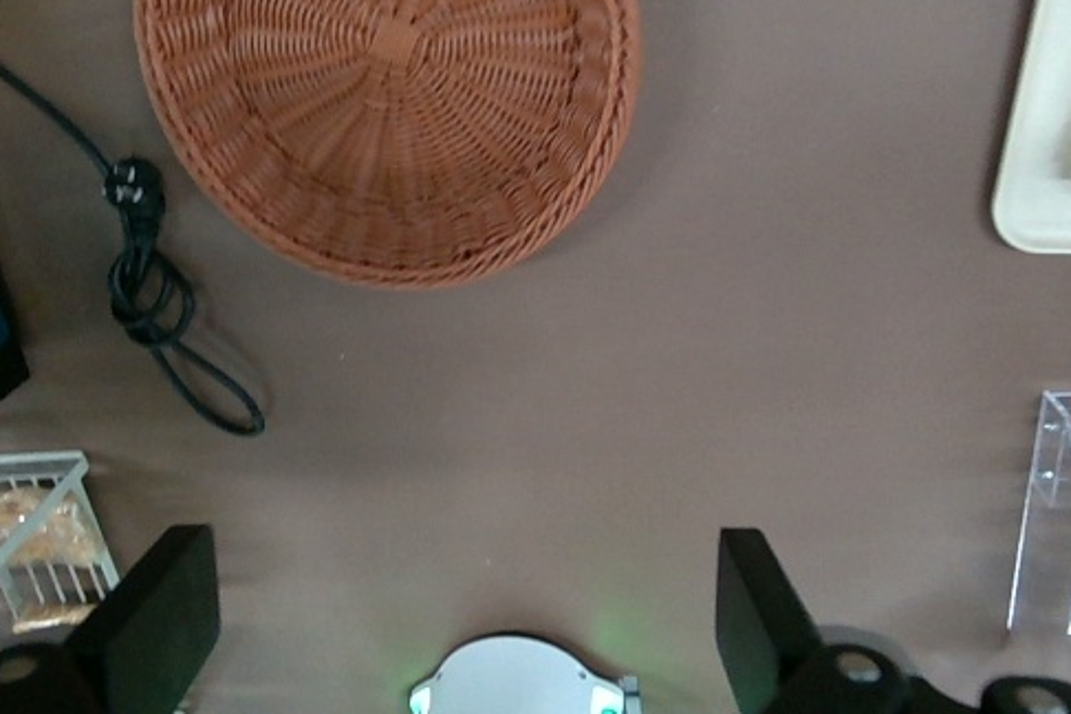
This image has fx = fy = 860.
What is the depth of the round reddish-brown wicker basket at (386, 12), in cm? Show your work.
Actual size ≈ 28.8 cm
Opposite edges: (137, 24), (637, 24)
Size in the image = 637 − 137 = 500 px
Distance from the camera = focal length × actual size / size in the image = 860 × 28.8 / 500 = 49.5 cm
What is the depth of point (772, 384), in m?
0.610
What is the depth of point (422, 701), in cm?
75.9
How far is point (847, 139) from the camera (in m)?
0.535
